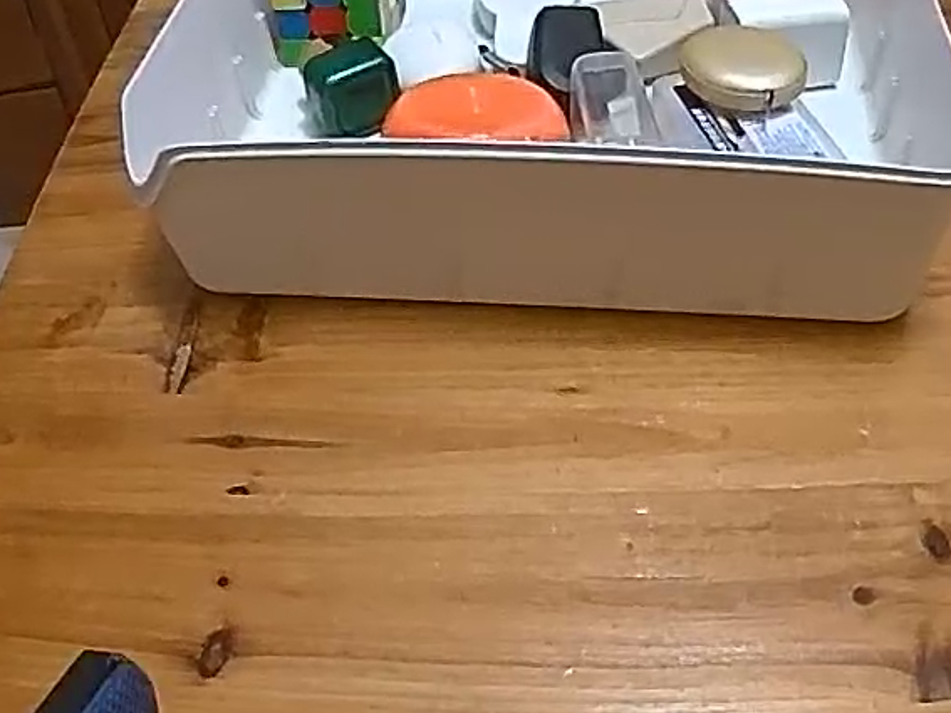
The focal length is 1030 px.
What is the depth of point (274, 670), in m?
0.31
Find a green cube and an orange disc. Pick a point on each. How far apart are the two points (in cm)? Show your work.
Green cube: at (351, 88), depth ≈ 43.2 cm
Orange disc: at (472, 109), depth ≈ 40.0 cm
Offset in the image plane ≈ 5.9 cm
Depth offset = 43.2 - 40.0 = 3.2 cm
Distance = sqrt(offset in the image plane^2 + depth offset^2) = sqrt(5.9^2 + 3.2^2) = 6.7 cm
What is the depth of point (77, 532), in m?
0.34
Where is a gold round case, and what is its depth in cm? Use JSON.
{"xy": [740, 67], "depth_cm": 40.6}
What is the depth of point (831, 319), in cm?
38.1
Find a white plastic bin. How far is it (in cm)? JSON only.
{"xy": [552, 244], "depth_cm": 35.7}
